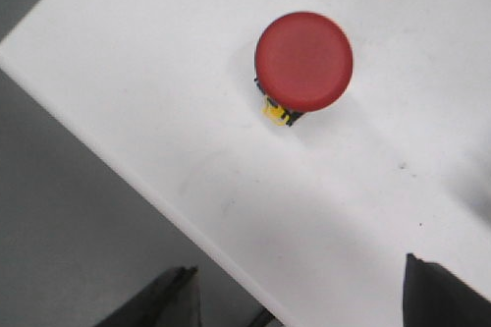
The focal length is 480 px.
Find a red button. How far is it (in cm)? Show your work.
Pixel: (302, 49)
Edges: (303, 12), (303, 111)
Size in pixels = 111 - 12 = 99 px
Actual size ≈ 3.8 cm
Distance = focal length × actual size / size in pixels = 480 × 3.8 / 99 = 18.4 cm
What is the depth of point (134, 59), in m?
0.258
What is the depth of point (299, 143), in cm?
26.3
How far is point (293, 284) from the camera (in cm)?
26.6
